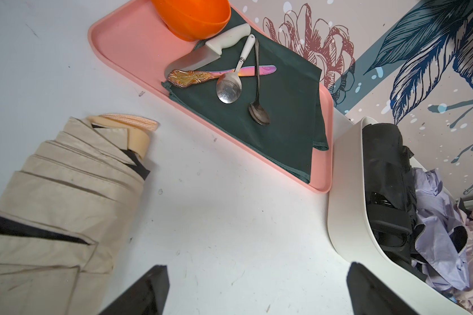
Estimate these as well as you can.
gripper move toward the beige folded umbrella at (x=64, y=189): left: 0.128 m, up: 0.017 m, forward: 0.043 m
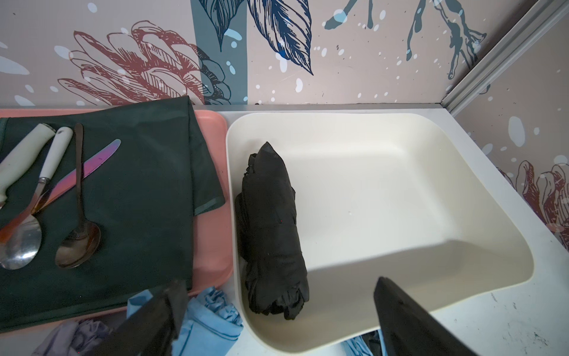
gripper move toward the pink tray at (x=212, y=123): left: 0.122 m, up: 0.002 m, forward: 0.294 m
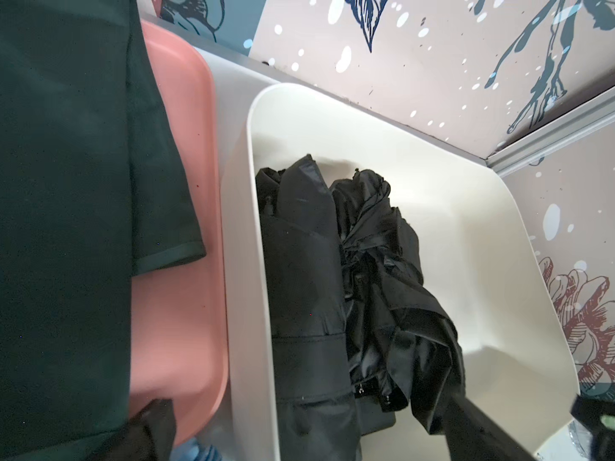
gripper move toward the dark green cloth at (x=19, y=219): left: 0.142 m, up: 0.037 m, forward: 0.068 m
